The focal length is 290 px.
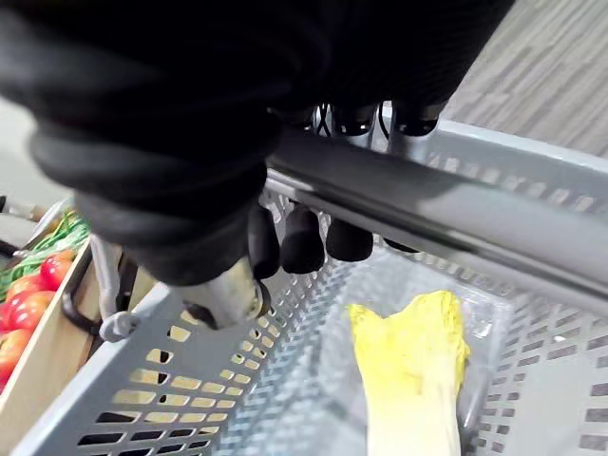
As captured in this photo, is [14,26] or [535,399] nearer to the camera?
[14,26]

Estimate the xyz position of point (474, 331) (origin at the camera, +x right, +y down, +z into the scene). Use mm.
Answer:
(186, 96, 299)

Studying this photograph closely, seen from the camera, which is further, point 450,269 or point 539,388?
point 450,269

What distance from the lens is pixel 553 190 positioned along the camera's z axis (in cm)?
19.0

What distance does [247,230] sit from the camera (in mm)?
73

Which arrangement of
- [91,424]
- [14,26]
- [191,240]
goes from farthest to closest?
[91,424], [191,240], [14,26]

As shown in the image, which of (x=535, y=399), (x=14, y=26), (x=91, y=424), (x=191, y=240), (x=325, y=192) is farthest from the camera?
(x=535, y=399)

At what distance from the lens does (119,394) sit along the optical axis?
165 mm

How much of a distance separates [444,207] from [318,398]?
0.275 m

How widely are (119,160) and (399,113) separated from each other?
87 millimetres

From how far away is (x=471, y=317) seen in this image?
305 millimetres

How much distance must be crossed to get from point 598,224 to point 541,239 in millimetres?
12

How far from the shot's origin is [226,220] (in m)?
0.062

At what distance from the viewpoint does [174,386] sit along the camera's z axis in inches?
7.68

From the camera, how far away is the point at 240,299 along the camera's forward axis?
0.286 feet

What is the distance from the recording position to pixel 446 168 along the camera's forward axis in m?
0.224

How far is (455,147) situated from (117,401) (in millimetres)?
272

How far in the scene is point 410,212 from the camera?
0.075 meters

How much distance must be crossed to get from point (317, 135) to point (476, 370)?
0.977 ft

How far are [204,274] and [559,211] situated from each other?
0.084 metres

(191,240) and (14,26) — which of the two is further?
(191,240)

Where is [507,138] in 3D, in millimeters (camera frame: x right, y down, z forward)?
(142, -68, 191)

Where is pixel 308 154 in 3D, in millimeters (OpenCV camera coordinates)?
(4, -27, 89)
